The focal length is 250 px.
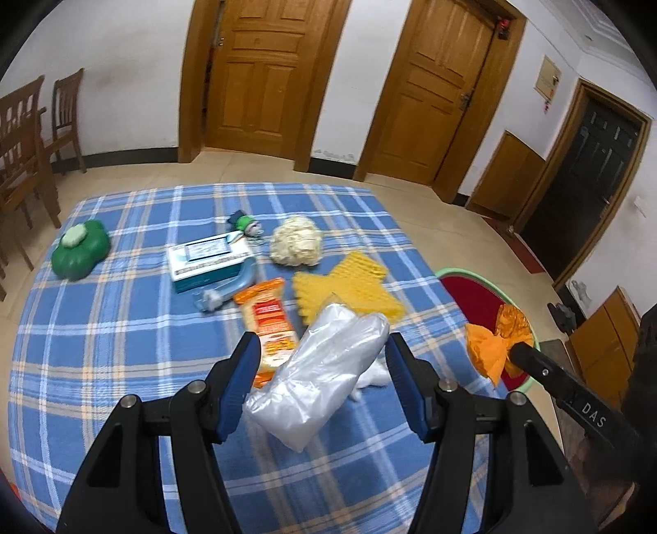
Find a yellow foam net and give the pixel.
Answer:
(353, 288)

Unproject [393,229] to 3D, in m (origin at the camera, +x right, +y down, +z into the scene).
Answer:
(0.110, -0.070, 0.392)

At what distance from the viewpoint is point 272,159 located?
178.4 cm

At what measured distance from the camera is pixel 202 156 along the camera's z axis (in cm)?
163.9

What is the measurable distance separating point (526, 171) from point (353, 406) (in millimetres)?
2741

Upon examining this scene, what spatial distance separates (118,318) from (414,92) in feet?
7.107

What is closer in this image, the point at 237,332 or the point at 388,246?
the point at 237,332

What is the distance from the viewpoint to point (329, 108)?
1.411 metres

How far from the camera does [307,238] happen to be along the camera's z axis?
0.260 metres

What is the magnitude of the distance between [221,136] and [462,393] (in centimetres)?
216.9

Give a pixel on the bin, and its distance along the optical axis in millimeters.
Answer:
[472, 296], 422 millimeters

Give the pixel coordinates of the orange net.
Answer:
(491, 349)

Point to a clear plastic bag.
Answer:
(320, 382)

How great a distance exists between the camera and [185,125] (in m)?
1.330

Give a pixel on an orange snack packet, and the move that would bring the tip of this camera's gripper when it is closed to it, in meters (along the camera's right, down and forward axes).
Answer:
(269, 325), offset (-0.046, 0.009, 0.072)

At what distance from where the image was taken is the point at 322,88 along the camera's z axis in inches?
51.29

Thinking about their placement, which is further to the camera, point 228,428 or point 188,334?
point 188,334

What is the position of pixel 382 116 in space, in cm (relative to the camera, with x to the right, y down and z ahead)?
(39.2, -108.2, 147.6)

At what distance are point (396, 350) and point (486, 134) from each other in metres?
2.284

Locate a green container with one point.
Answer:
(80, 251)

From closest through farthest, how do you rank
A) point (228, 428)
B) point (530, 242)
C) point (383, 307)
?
point (228, 428) → point (383, 307) → point (530, 242)

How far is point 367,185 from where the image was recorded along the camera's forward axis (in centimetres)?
183.4

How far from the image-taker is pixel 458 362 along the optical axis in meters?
0.237
